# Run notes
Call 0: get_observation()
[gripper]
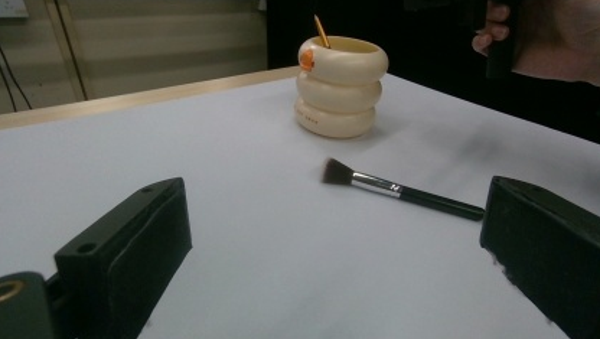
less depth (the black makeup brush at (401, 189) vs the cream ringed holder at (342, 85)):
The black makeup brush.
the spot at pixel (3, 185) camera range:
9.9 inches.
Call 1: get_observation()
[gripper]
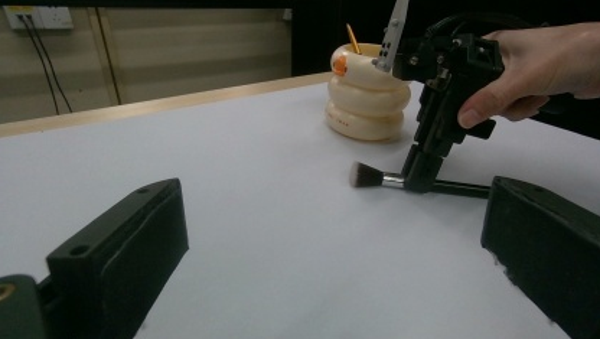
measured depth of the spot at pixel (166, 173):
11.6 inches.
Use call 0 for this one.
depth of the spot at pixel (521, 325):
7.5 inches.
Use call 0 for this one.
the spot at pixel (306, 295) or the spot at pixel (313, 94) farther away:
The spot at pixel (313, 94).
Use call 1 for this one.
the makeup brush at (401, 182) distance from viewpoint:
11.8 inches.
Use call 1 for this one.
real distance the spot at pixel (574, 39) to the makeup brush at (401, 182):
6.5 inches.
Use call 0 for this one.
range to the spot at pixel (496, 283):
8.5 inches.
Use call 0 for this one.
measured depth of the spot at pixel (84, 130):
13.1 inches.
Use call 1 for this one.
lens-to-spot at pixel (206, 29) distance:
59.5 inches.
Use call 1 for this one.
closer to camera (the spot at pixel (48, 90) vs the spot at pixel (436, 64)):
The spot at pixel (436, 64).
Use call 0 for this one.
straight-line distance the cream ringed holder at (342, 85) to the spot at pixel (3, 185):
12.3 inches.
